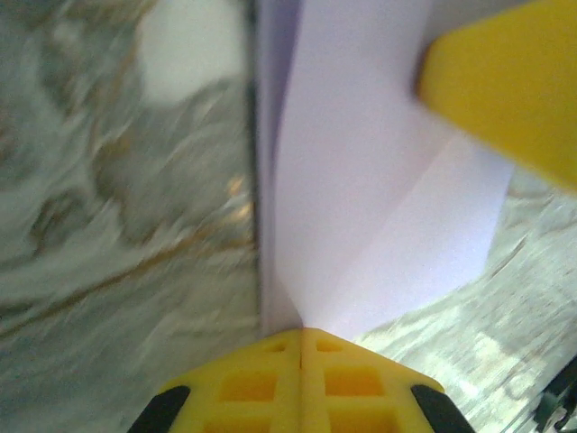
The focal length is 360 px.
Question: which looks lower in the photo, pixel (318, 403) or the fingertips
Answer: In the photo, pixel (318, 403) appears lower than the fingertips.

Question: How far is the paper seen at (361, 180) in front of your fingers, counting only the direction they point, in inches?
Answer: Looks like 0.4 in.

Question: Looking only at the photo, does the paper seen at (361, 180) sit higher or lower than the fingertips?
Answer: The paper seen at (361, 180) is higher in the photo.

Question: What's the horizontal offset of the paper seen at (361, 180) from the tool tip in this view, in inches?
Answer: Something like 0.6 in to the right.

